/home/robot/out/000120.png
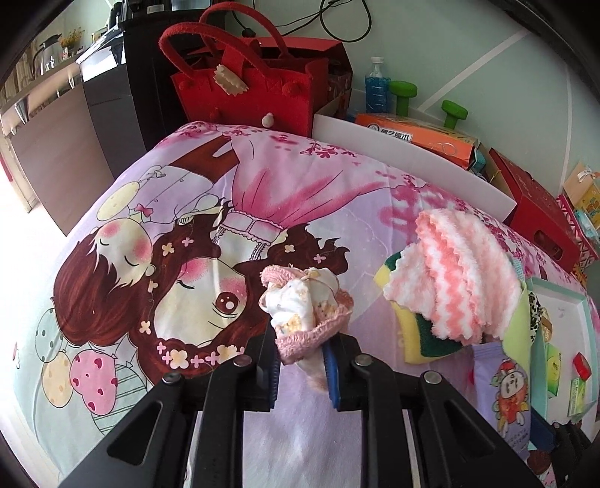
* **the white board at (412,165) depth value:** 32 centimetres
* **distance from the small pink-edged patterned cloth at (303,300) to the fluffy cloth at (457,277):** 11 centimetres
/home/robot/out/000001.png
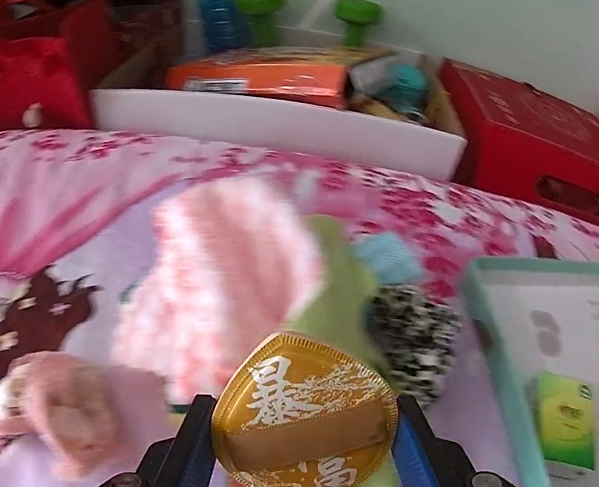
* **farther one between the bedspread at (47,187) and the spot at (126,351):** the bedspread at (47,187)
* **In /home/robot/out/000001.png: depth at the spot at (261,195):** 21 centimetres
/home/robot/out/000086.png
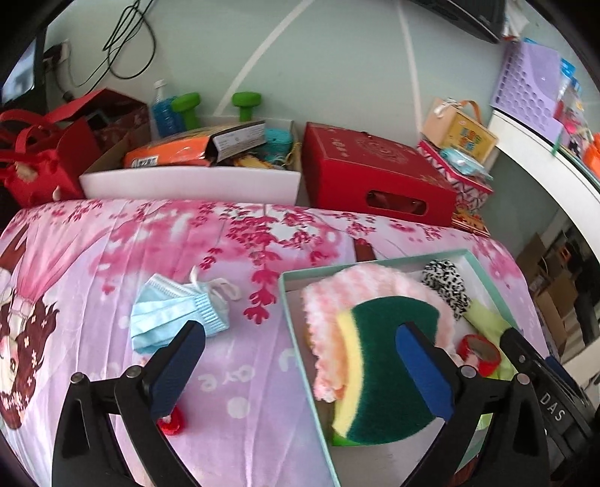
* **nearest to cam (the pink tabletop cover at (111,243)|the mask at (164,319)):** the mask
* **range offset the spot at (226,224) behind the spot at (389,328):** 14 centimetres
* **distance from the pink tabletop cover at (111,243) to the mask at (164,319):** 16 centimetres
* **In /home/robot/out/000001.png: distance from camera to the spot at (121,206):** 31 centimetres
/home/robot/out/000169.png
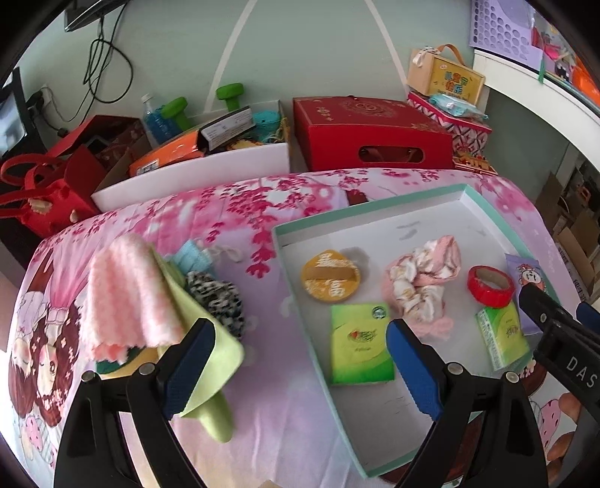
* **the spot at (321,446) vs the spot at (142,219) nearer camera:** the spot at (321,446)
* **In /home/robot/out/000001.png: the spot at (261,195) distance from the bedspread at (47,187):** 24 centimetres
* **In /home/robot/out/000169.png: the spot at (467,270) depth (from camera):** 21 centimetres
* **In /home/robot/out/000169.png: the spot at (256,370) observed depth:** 17 centimetres
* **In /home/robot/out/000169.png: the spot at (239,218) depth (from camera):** 27 centimetres
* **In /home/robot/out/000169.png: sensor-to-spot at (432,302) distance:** 16 centimetres
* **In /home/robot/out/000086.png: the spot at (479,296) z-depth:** 26 centimetres
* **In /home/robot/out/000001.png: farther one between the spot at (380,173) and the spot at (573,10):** the spot at (573,10)
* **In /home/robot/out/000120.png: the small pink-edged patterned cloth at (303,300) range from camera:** 9 centimetres
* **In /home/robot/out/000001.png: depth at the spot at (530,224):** 37 centimetres
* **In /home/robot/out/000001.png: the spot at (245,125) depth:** 41 centimetres
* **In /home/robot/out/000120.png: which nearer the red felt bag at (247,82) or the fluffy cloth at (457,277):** the fluffy cloth
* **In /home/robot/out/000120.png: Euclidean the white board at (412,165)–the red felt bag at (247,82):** 31 centimetres
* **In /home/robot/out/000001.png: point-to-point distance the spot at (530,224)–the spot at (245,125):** 30 centimetres
